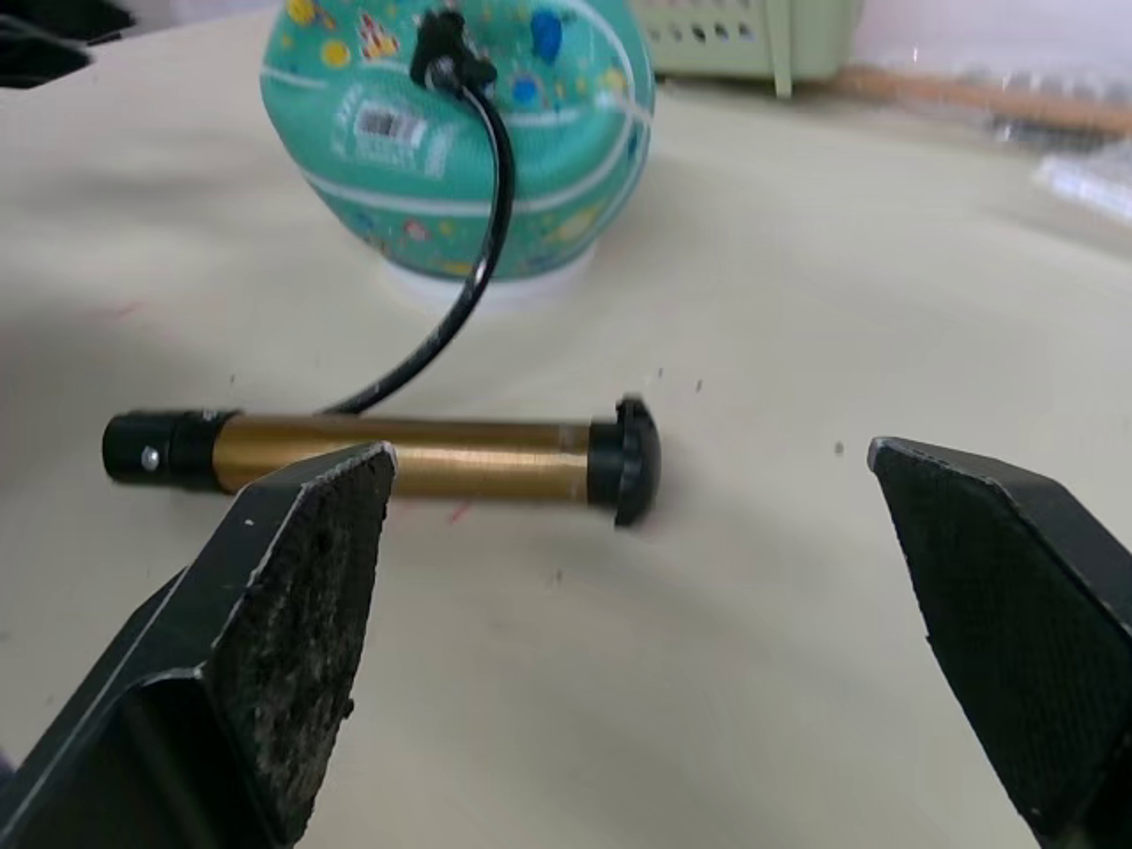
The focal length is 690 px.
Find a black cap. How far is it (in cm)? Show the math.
Location: (623, 481)
Endpoints: (624, 400), (624, 526)
Apparent size = 526 - 400 = 126 px
True size ~ 4.2 cm
Distance from the camera = focal length * true size / apparent size = 690 * 4.2 / 126 = 23.0 cm
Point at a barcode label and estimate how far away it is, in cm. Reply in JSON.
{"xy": [382, 122], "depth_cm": 27.3}
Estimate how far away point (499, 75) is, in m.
0.27
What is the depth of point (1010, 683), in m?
0.07
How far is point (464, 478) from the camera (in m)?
0.23
